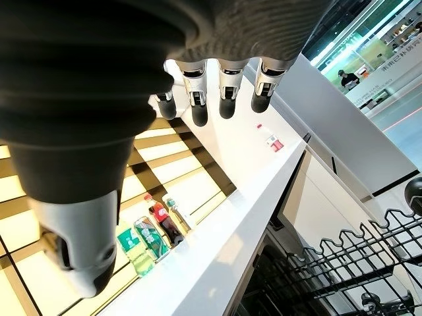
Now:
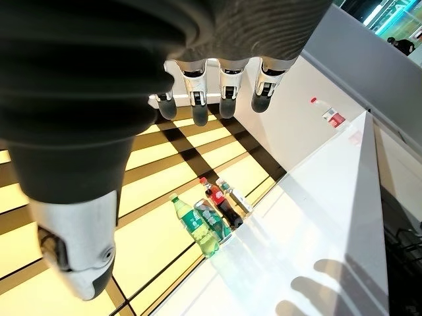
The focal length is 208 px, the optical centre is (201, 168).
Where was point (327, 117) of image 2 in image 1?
[269, 142]
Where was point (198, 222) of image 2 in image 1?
[135, 241]
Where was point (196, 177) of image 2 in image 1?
[145, 191]
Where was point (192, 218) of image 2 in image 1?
[129, 237]
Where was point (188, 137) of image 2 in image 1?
[140, 151]
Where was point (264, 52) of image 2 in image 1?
on the gripper
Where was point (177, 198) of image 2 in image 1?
hidden
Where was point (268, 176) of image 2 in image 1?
[220, 191]
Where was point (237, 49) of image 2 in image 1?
on the gripper
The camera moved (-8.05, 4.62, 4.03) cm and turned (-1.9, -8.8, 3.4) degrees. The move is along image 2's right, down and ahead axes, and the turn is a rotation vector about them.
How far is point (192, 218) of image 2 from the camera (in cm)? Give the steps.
Same point in image 1: (129, 237)
Lens distortion: small
With the camera's turn undone = (129, 237) rotated by (1.9, 8.8, -3.4) degrees = (168, 230)
Disparity in x = 168 − 192 = -24 px
Pixels from centre = 168 − 201 = -33 px
Depth = (focal length × move right − pixels from centre × move ahead) / disparity = (208 × (-8.05) − (-33) × 4.03) / (-24) = (-1674.4 − (-132.99)) / (-24) = -1541.41 / (-24) = 64.2 cm
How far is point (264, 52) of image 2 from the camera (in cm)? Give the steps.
Same point in image 1: it moves with the camera, so can't triangulate
Depth by eye ≈ 9.1 cm
